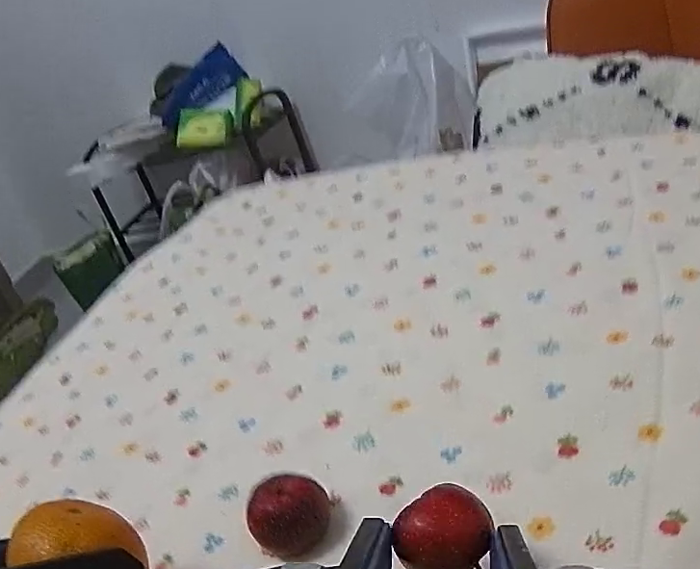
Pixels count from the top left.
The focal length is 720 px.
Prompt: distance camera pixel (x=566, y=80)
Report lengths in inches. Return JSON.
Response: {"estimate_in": 25.7}

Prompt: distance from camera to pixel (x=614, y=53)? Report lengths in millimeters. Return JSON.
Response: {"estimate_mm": 666}

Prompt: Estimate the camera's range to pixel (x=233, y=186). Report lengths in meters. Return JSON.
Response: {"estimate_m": 1.830}

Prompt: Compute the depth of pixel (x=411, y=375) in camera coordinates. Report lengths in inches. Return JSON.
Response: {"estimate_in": 10.5}

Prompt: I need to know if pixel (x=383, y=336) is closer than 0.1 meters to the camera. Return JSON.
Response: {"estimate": false}

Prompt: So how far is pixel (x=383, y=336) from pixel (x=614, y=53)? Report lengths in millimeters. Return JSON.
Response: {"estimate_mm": 516}

